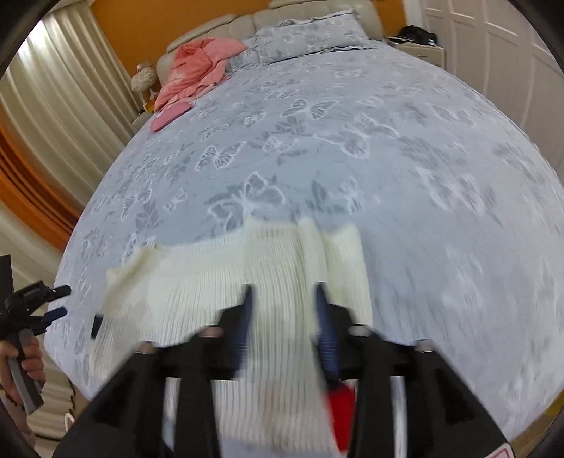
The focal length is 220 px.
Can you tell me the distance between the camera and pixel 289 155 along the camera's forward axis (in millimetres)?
409

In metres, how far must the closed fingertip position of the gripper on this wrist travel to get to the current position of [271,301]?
0.127

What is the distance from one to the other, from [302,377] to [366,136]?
0.422 m

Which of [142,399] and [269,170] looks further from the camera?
[269,170]

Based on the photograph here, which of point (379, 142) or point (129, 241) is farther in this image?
point (129, 241)

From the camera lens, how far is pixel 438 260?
221 millimetres

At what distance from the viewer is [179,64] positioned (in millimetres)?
1046

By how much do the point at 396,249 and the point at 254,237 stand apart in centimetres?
19.5

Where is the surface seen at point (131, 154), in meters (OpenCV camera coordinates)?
(-0.755, -0.412, 0.837)

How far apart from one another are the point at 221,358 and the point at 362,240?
23.9 centimetres

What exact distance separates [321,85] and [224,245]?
62.4 centimetres

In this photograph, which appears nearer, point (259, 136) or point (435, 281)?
point (435, 281)

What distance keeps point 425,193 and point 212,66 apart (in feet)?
4.651

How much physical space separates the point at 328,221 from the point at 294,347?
0.172 metres

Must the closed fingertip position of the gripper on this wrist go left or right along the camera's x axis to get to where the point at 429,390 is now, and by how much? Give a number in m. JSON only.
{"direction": "right", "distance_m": 0.043}

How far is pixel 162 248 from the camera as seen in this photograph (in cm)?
36.4

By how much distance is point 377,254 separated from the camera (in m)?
0.253

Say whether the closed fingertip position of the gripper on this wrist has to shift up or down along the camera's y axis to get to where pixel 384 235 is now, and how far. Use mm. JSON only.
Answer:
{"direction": "up", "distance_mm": 39}

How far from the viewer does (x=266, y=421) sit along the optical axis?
0.565ft

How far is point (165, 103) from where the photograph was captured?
107.6 centimetres

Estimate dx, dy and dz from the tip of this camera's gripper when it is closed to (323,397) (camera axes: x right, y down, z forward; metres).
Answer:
(0.039, 0.127, 0.047)

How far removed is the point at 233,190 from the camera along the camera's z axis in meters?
0.399

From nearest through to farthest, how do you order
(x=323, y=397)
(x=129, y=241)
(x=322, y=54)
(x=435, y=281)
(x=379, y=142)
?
1. (x=323, y=397)
2. (x=435, y=281)
3. (x=379, y=142)
4. (x=129, y=241)
5. (x=322, y=54)

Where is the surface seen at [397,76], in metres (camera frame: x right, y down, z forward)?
(0.407, -0.573, 0.538)

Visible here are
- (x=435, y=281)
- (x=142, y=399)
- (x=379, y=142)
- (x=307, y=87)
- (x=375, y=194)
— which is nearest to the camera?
(x=142, y=399)

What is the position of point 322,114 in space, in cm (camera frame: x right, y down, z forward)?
(9.5, -30.3, 47.3)

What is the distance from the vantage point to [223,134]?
1.842 feet
